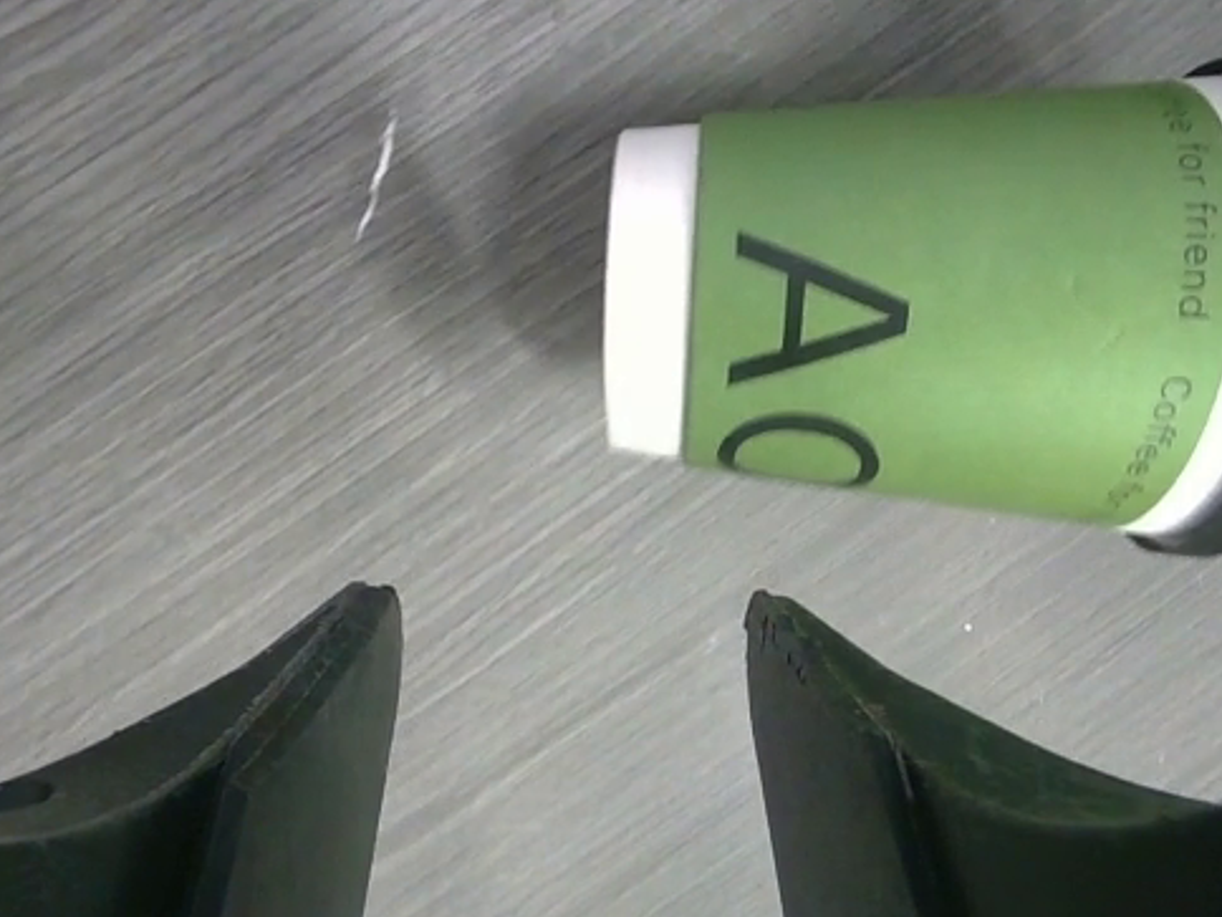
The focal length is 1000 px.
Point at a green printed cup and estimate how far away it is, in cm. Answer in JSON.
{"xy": [1049, 301], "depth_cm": 14.7}
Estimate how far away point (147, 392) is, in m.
0.199
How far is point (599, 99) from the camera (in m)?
0.203
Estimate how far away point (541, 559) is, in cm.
24.4
